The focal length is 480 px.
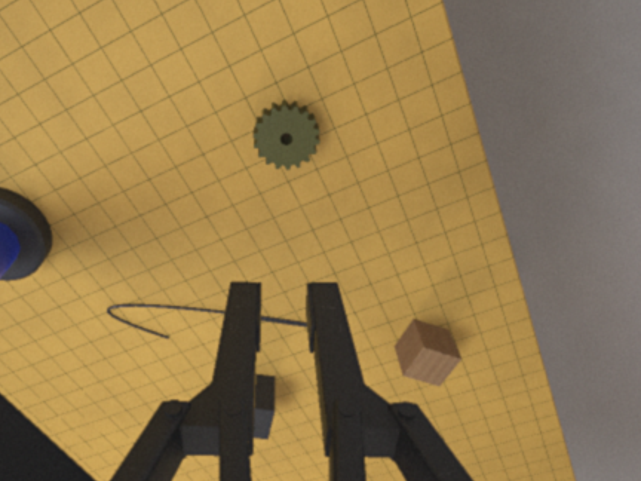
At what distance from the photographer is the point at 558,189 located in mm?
1333

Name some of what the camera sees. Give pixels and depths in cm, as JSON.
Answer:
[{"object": "gear", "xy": [291, 144], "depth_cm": 36.8}, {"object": "cube", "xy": [426, 352], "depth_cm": 46.5}]

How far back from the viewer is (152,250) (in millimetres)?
428

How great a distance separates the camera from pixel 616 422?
1.872 meters

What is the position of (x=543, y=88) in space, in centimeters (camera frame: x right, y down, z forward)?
(52.0, -36.2, 118.1)

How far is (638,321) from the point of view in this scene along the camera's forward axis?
1611mm

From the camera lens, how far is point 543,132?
4.076ft

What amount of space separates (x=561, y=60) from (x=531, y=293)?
0.683 m

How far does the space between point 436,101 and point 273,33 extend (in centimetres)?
13.6

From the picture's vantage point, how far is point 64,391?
51.8cm

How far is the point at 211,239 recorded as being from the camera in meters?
0.428

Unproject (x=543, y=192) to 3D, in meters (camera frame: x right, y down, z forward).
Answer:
(0.581, -0.131, 1.334)

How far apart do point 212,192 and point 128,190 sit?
0.241 feet

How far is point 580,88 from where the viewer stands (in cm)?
119.0
